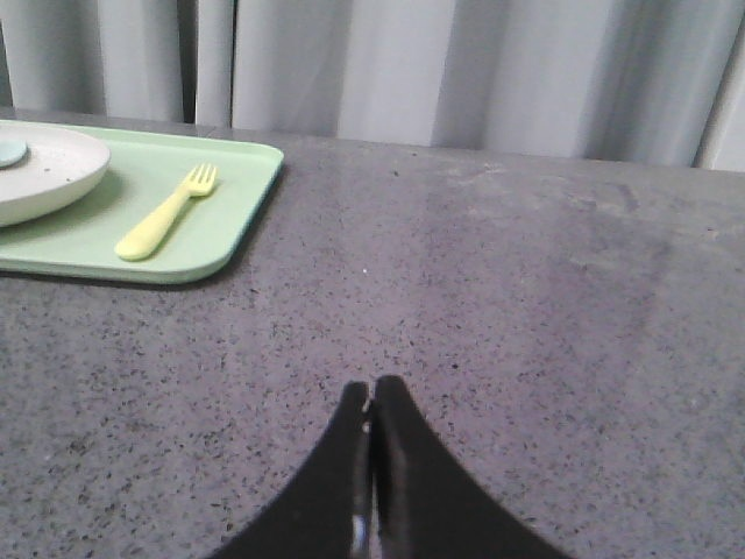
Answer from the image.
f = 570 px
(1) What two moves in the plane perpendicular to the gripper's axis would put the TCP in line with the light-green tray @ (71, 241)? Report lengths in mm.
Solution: 194 mm left and 43 mm down
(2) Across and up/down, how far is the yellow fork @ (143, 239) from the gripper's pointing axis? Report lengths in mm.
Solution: 147 mm left and 41 mm down
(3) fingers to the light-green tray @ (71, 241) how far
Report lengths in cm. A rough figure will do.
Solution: 32 cm
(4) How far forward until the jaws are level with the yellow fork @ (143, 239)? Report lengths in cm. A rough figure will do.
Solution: 25 cm
